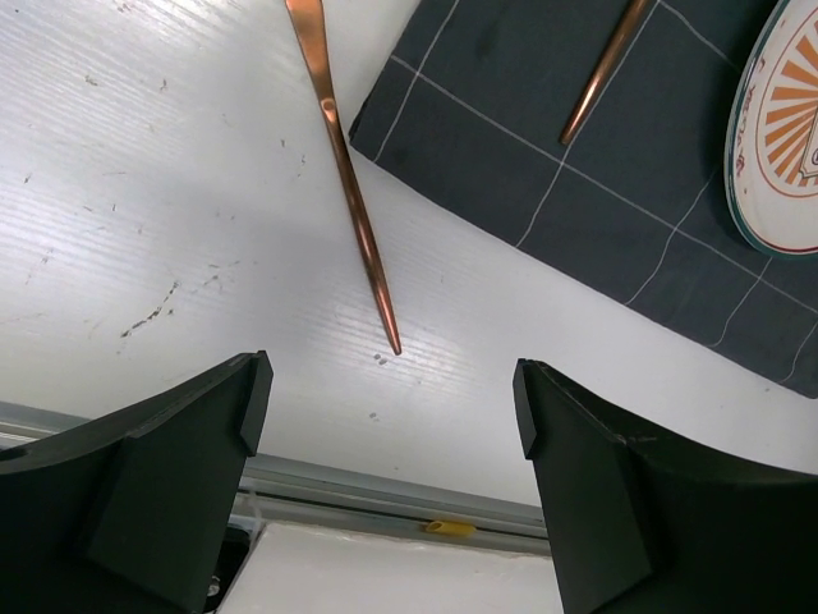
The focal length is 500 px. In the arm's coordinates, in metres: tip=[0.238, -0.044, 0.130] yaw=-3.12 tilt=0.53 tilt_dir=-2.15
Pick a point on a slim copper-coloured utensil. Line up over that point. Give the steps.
Slim copper-coloured utensil: pixel (316, 31)
Going straight down, the gripper lands at: (322, 245)
Offset right in the picture ≈ 0.003 m
Offset up in the picture ≈ 0.095 m
Picture right, in the arm's axes = (cos(yaw), sin(yaw)) = (cos(-3.12), sin(-3.12)) = (-1.000, -0.022)
Picture up, in the arm's axes = (-sin(yaw), cos(yaw)) = (0.022, -1.000)
Move = offset right * picture right + offset up * picture up = 0.003 * (-1.000, -0.022) + 0.095 * (0.022, -1.000) = (-0.001, -0.095) m
Target = tip + move = (0.238, -0.044) + (-0.001, -0.095) = (0.237, -0.139) m
Distance to move = sqrt((-0.001)^2 + (-0.095)^2) = 0.095 m
Lined up already (within 0.02 m)? 0.095 >= 0.02, so no
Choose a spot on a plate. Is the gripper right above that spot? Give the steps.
Plate: pixel (771, 152)
Going straight down, the gripper lands at: (322, 245)
Offset right in the picture ≈ 0.274 m
Offset up in the picture ≈ 0.036 m
Picture right, in the arm's axes = (cos(yaw), sin(yaw)) = (cos(-3.12), sin(-3.12)) = (-1.000, -0.022)
Picture up, in the arm's axes = (-sin(yaw), cos(yaw)) = (0.022, -1.000)
Move = offset right * picture right + offset up * picture up = 0.274 * (-1.000, -0.022) + 0.036 * (0.022, -1.000) = (-0.273, -0.042) m
Target = tip + move = (0.238, -0.044) + (-0.273, -0.042) = (-0.035, -0.086) m
Distance to move = sqrt((-0.273)^2 + (-0.042)^2) = 0.276 m
Lined up (within 0.02 m)? 0.276 >= 0.02, so no
